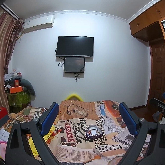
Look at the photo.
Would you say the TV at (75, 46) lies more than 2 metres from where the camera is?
No.
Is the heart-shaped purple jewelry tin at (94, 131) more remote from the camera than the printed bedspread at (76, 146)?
Yes.
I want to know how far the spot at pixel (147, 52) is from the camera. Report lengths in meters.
That's 1.60 metres.
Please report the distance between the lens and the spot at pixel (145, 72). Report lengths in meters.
Looks like 1.67 metres.
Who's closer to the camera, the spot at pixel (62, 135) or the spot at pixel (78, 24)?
I'd say the spot at pixel (62, 135).
